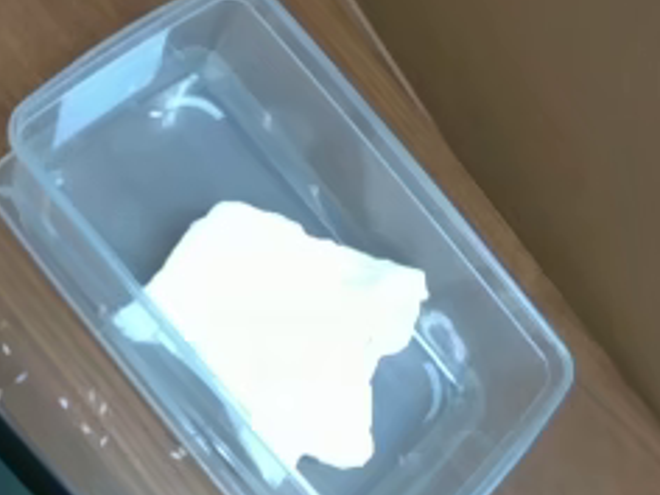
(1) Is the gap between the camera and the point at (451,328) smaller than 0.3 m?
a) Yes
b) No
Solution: b)
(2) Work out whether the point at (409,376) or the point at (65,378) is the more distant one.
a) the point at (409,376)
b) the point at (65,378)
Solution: a)
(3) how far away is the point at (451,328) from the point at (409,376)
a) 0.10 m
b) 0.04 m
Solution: b)
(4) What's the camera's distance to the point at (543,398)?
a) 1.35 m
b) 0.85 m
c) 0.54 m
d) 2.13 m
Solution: c)
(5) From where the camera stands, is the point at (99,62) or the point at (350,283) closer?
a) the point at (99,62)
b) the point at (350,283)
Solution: a)
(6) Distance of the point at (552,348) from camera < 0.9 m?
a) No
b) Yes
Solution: b)
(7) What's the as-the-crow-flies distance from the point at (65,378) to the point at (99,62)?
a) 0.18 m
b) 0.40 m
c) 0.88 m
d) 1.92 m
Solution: a)
